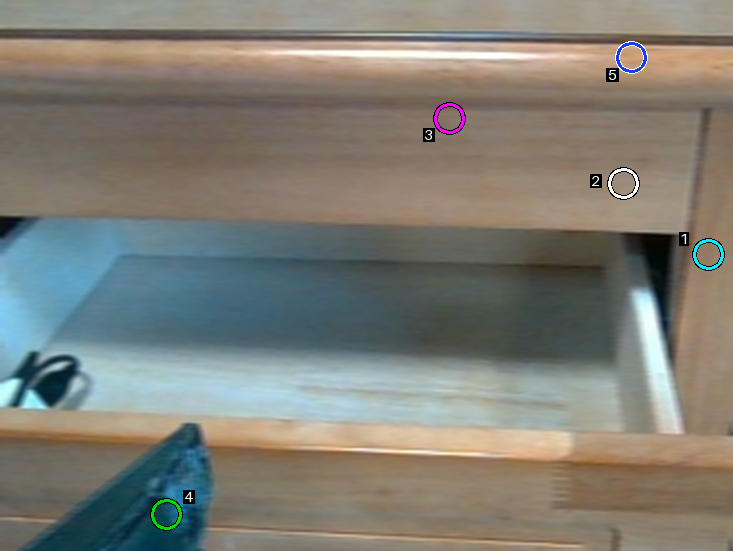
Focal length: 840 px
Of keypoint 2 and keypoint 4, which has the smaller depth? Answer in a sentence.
Keypoint 4 is in front.

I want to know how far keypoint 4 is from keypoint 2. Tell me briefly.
About 30.9 cm.

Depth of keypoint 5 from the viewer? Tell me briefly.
Roughly 32.4 cm from the viewpoint.

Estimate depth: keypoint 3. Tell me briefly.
Approximately 35.5 cm.

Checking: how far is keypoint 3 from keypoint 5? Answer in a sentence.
I'd say 8.0 cm.

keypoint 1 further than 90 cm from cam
No

